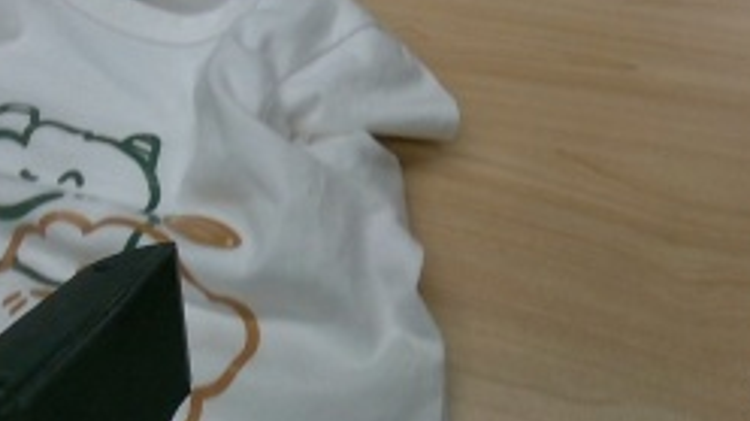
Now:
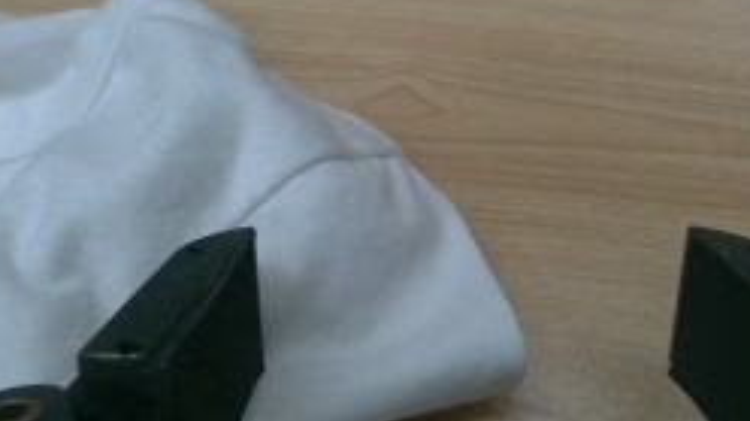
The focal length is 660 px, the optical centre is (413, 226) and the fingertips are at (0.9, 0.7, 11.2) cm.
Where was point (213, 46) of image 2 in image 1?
out of view
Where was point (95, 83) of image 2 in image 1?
[249, 4]
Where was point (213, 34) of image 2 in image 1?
out of view
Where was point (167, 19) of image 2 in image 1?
out of view
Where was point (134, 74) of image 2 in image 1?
out of view
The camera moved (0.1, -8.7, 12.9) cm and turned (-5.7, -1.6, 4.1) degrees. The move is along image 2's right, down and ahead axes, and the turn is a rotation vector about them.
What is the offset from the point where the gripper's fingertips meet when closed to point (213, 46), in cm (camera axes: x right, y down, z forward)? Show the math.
Same point in image 1: out of view, so can't triangulate
Estimated depth ≈ 11.2 cm
Right of the camera = (x − centre x) × depth ÷ focal length = (213 − 413) × 11.2 ÷ 660 = -3.4 cm
Down from the camera = (y − centre y) × depth ÷ focal length = (46 − 226) × 11.2 ÷ 660 = -3.1 cm
Offset = (right, down, depth) − fingertips = (-3.4, -3.1, 11.2) − (0.9, 0.7, 11.2) = (-4.3, -3.8, 0.0) cm
Between the fingers? no
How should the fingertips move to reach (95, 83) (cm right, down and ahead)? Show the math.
Same point in image 1: (249, 4)
Lens distortion: small
With the camera's turn undone = (249, 4) rotated by (5.7, 1.6, -4.1) degrees = (244, -58)
Disparity in x = 244 − 95 = 149 px
Pixels from centre = 244 − 413 = -169 px
Depth = (focal length × move right − pixels from centre × move ahead) ÷ disparity = (660 × 0.1 − (-169) × 12.9) ÷ 149 = (66 − (-2180.1)) ÷ 149 = 2246.1 ÷ 149 = 15.1 cm
Right of the camera = (x − centre x) × depth ÷ focal length = (95 − 413) × 15.1 ÷ 660 = -7.3 cm
Down from the camera = (y − centre y) × depth ÷ focal length = (83 − 226) × 15.1 ÷ 660 = -3.3 cm
Offset = (right, down, depth) − fingertips = (-7.3, -3.3, 15.1) − (0.9, 0.7, 11.2) = (-8.2, -4.0, 3.9) cm
Between the fingers? no
